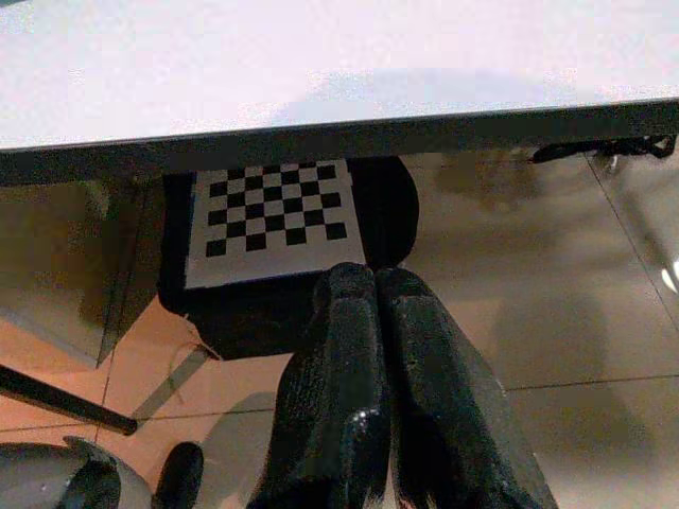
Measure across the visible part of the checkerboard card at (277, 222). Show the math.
Physical size: about 26.5 cm
Edge pixels: (191, 231), (355, 214)
Size in pixels = sqrt((355 - 191)^2 + (231 - 214)^2) = 165 px
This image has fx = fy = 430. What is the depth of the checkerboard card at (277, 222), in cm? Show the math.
Depth = focal length * physical size / size in pixels = 430 * 26.5 / 165 = 69.1 cm
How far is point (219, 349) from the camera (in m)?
0.741
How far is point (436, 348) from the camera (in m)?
0.066
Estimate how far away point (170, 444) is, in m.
0.732
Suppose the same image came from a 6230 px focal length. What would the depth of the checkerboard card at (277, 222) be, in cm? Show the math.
Depth = focal length * physical size / size in pixels = 6230 * 26.5 / 165 = 1000.6 cm
